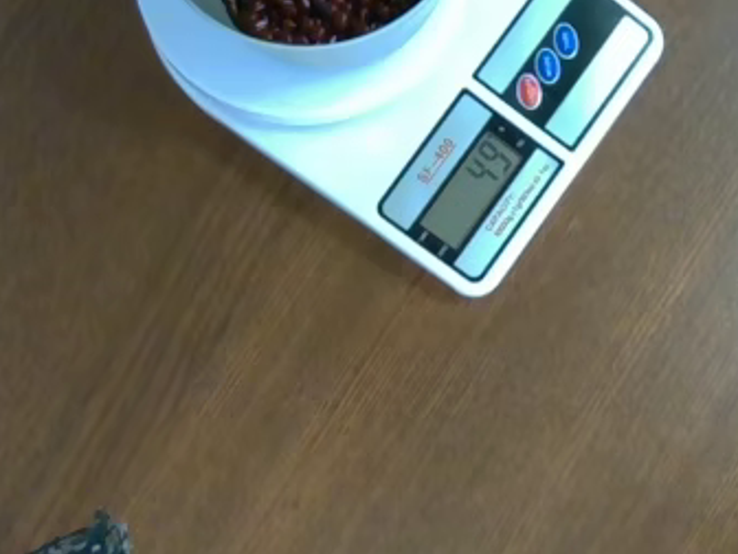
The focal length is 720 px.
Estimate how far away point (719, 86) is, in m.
0.339
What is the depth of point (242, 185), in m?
0.333
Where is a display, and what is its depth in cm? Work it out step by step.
Pixel: (484, 174)
Edge pixels: (438, 235), (505, 143)
Apparent size = sqrt((505 - 438)^2 + (235 - 143)^2) = 114 px
Real size: about 5.1 cm
Distance from the camera = focal length * real size / apparent size = 720 * 5.1 / 114 = 32.2 cm
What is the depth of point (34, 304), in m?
0.328
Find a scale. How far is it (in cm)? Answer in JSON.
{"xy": [440, 137], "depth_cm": 31.3}
